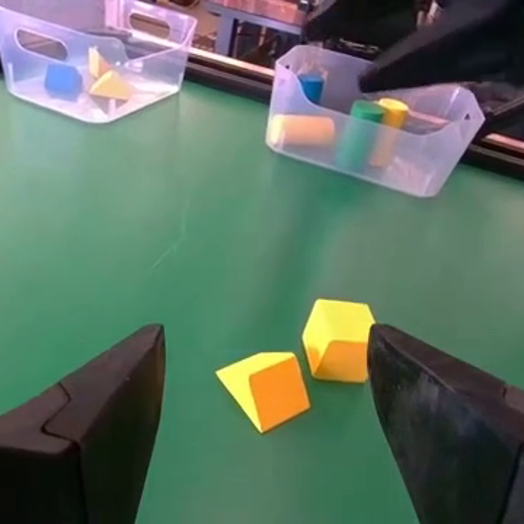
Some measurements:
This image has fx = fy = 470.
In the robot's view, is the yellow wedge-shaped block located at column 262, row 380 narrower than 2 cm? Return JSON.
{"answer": false}
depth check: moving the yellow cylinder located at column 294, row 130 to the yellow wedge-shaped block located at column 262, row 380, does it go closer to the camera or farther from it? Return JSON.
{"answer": "closer"}
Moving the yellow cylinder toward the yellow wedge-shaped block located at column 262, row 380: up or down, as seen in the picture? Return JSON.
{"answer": "down"}
